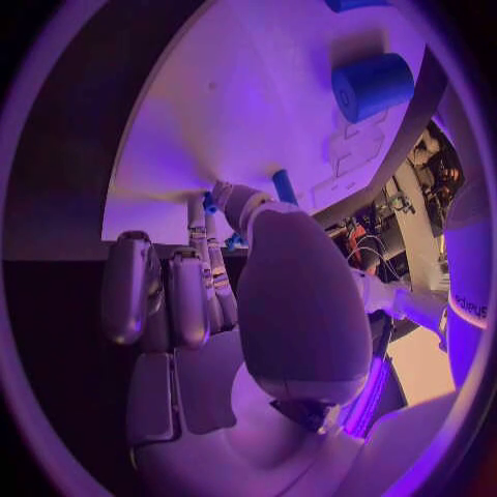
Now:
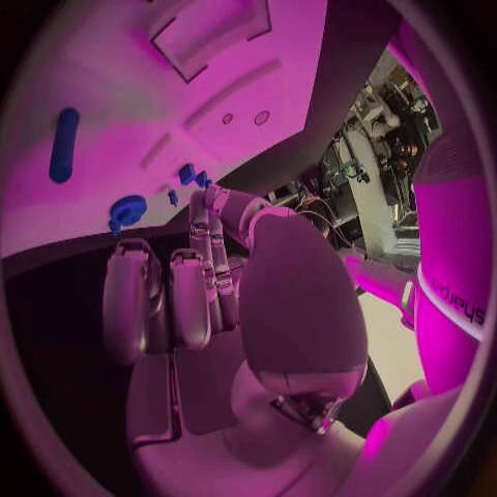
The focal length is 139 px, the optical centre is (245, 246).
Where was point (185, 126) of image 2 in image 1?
[313, 187]
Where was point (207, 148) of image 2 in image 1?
[314, 200]
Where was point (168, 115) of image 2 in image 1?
[310, 181]
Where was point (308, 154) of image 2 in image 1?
[365, 197]
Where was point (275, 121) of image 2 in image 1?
[355, 183]
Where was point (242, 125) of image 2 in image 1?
[338, 187]
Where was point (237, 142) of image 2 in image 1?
[330, 196]
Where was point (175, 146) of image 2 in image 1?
[301, 197]
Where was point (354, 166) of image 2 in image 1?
[401, 198]
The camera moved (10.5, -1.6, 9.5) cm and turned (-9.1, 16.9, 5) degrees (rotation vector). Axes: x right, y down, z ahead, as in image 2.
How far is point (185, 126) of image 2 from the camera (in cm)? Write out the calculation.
Same point in image 1: (313, 187)
Lens distortion: too large to triangulate
Estimated depth: about 12.2 cm
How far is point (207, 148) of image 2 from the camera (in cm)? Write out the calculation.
Same point in image 1: (314, 200)
Lens distortion: too large to triangulate
Estimated depth: about 17.2 cm
